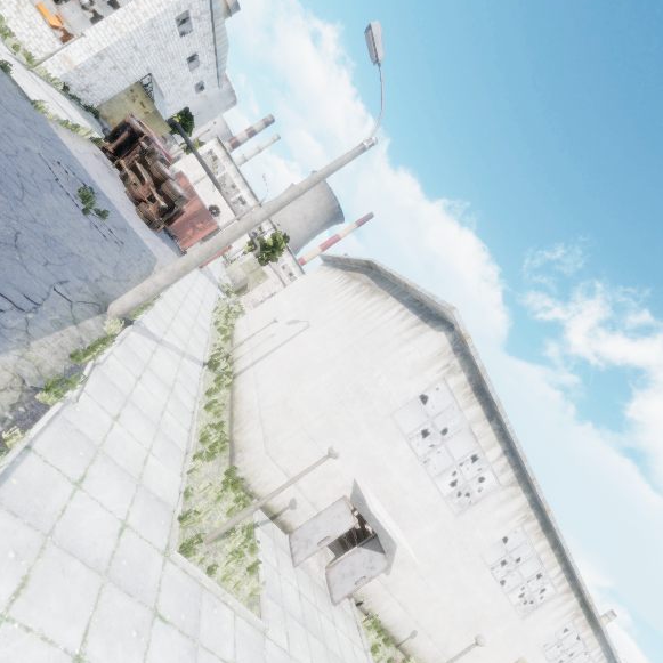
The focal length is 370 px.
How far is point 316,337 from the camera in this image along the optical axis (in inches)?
615

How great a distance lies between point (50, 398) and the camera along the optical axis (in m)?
5.97

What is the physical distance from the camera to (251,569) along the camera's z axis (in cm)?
837

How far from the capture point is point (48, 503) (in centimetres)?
494

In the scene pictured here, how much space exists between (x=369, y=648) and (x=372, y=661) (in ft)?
2.65

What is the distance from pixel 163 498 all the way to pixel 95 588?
7.81 feet

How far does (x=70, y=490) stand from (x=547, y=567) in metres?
18.5

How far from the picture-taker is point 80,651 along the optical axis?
164 inches

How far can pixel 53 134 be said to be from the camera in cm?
1561

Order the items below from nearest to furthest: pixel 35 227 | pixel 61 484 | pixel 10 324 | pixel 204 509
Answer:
pixel 61 484, pixel 10 324, pixel 204 509, pixel 35 227

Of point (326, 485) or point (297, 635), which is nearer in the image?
point (297, 635)

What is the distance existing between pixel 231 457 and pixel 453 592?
10932 mm

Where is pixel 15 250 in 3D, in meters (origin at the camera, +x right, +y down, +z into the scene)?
(-6.91, -1.76, 7.92)

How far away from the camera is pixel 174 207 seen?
69.9 feet

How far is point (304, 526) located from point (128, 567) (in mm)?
7031

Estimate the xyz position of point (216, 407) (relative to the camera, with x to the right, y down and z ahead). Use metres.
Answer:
(-3.97, 2.65, 12.48)

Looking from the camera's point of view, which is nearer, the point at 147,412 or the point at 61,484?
the point at 61,484

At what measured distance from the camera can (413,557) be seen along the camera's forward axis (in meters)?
11.3

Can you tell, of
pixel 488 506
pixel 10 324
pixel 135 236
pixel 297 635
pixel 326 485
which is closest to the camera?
pixel 10 324

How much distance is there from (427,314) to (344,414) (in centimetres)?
437

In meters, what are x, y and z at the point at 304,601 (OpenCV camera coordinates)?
(-0.76, 7.49, 9.96)

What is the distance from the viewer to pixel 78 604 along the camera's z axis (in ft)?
14.7

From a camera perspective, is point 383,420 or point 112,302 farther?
point 383,420
